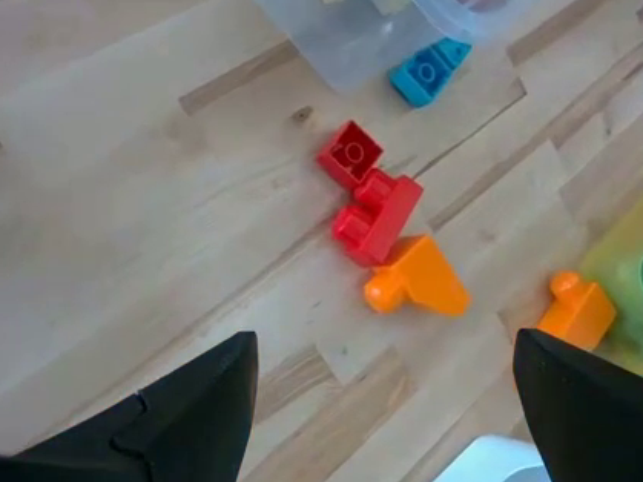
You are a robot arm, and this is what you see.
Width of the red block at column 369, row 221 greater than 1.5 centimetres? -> Yes
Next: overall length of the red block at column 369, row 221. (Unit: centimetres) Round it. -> 6
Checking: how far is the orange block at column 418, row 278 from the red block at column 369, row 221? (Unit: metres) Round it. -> 0.05
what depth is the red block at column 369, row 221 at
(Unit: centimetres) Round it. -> 33
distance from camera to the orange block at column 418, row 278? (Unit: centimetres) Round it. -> 34
